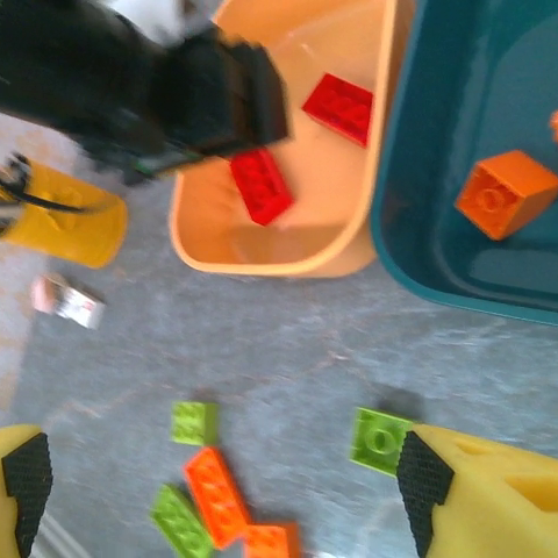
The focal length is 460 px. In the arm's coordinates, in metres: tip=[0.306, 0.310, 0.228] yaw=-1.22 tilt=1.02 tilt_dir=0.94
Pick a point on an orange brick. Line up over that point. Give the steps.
Orange brick: at (508, 192)
Spot straight below the gripper: (487, 438)
Error right in the image ≈ 0.038 m
Error up in the image ≈ 0.122 m
Image right, in the arm's axes = (cos(yaw), sin(yaw)) = (cos(-1.22), sin(-1.22)) = (0.344, -0.939)
Image up, in the arm's axes = (-sin(yaw), cos(yaw)) = (0.939, 0.344)
Move = error right × image right + error up × image up = 0.038 × (0.344, -0.939) + 0.122 × (0.939, 0.344) = (0.128, 0.006) m
Goal = tip + move = (0.306, 0.310) + (0.128, 0.006) = (0.434, 0.316) m
Distance to move = √(0.128² + 0.006²) = 0.128 m
Already lined up (within 0.02 m)? 0.128 ≥ 0.02, so no
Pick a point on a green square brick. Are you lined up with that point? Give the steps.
Green square brick: at (194, 421)
Spot straight below the gripper: (487, 438)
Error right in the image ≈ -0.200 m
Error up in the image ≈ 0.012 m
Image right, in the arm's axes = (cos(yaw), sin(yaw)) = (cos(-1.22), sin(-1.22)) = (0.344, -0.939)
Image up, in the arm's axes = (-sin(yaw), cos(yaw)) = (0.939, 0.344)
Move = error right × image right + error up × image up = -0.200 × (0.344, -0.939) + 0.012 × (0.939, 0.344) = (-0.058, 0.192) m
Goal = tip + move = (0.306, 0.310) + (-0.058, 0.192) = (0.248, 0.502) m
Distance to move = √((-0.058)² + 0.192²) = 0.201 m
Lined up (within 0.02 m)? 0.201 ≥ 0.02, so no
